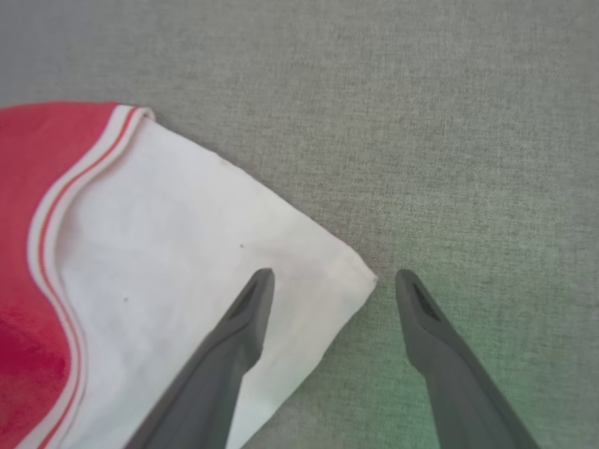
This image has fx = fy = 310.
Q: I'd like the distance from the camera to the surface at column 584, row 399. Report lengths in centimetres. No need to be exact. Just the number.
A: 10
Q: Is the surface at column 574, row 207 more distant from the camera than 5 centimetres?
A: Yes
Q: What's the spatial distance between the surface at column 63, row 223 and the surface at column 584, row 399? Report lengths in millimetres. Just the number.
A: 204
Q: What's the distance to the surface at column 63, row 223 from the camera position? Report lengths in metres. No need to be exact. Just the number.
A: 0.13
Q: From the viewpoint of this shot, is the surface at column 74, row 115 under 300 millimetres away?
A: Yes
